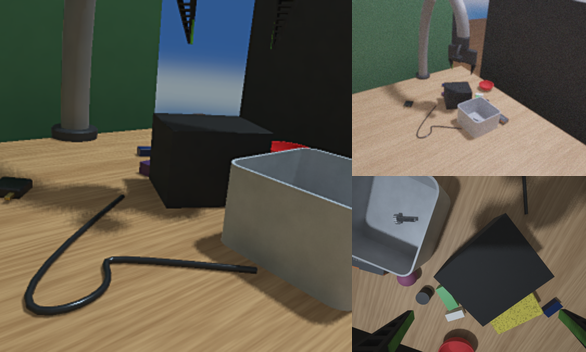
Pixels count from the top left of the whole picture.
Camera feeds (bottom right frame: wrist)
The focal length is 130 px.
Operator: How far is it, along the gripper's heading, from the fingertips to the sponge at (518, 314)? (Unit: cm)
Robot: roughly 15.9 cm
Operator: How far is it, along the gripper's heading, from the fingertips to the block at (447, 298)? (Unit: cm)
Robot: roughly 18.2 cm
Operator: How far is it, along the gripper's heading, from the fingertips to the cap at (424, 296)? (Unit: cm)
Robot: roughly 17.5 cm
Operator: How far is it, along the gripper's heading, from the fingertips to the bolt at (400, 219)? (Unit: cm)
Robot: roughly 18.5 cm
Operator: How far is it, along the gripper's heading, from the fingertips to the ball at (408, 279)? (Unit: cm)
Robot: roughly 16.4 cm
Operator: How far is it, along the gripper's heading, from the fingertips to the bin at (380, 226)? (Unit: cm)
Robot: roughly 19.9 cm
